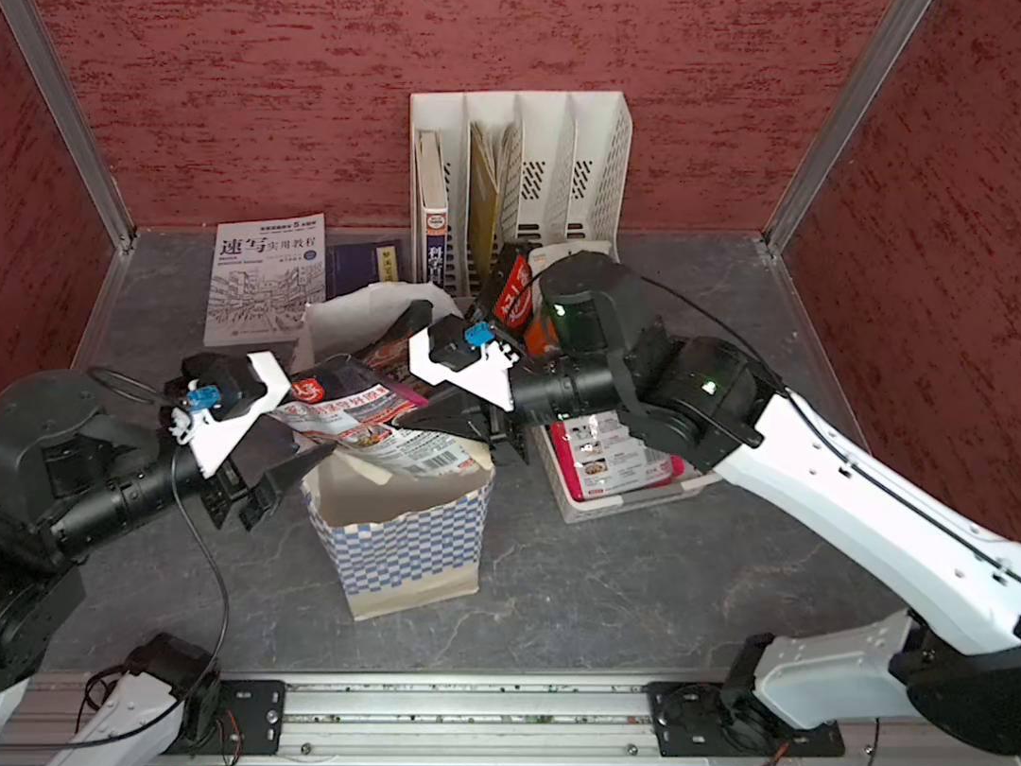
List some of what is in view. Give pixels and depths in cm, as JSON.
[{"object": "aluminium base rail", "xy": [360, 724], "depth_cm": 76.4}, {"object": "brown folders in organizer", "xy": [493, 176], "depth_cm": 98.6}]
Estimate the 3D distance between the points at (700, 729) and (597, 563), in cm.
19.9
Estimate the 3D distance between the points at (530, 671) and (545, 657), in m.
0.024
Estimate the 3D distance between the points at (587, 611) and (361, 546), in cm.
35.4
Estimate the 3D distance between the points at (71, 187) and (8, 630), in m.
0.892
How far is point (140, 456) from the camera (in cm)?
45.7
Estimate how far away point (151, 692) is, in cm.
62.7
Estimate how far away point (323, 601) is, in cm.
83.9
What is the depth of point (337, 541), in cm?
63.1
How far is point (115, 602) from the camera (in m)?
0.835
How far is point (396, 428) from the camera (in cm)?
60.1
